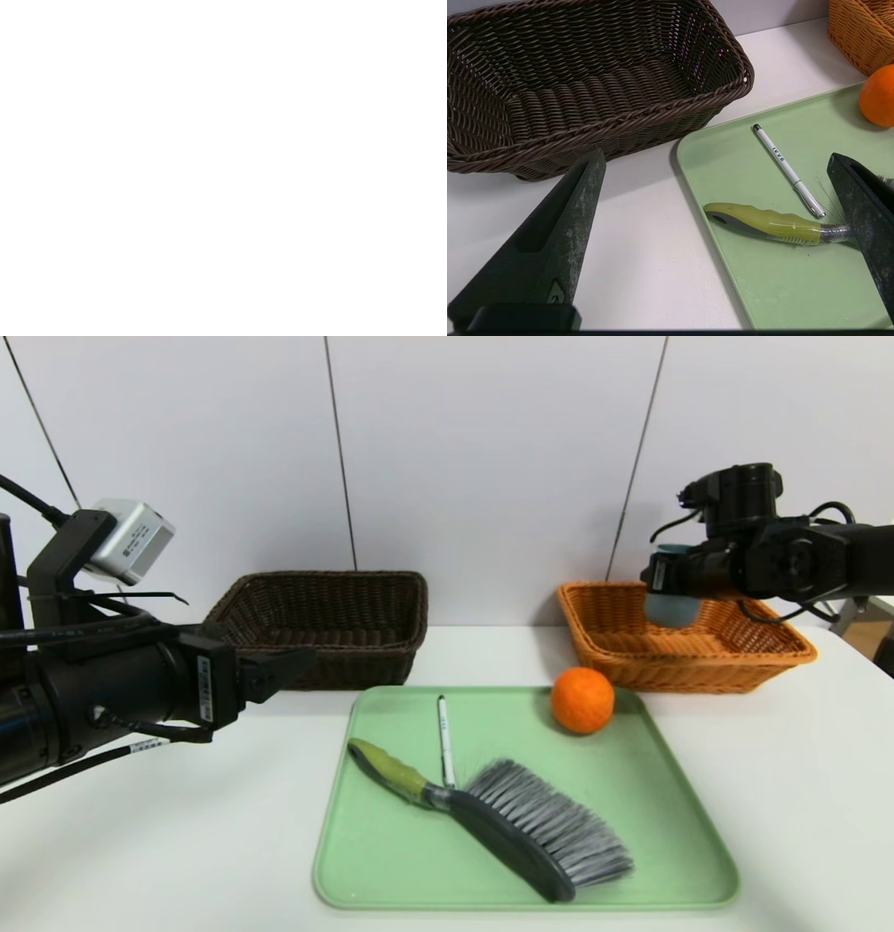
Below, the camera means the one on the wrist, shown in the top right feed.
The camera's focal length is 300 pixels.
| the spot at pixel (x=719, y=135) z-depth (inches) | 15 |
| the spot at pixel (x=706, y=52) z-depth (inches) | 14 |
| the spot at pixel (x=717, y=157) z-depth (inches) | 14 |
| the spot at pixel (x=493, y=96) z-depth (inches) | 15 |
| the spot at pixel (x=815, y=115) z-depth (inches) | 16 |
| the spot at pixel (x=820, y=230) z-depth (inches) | 11 |
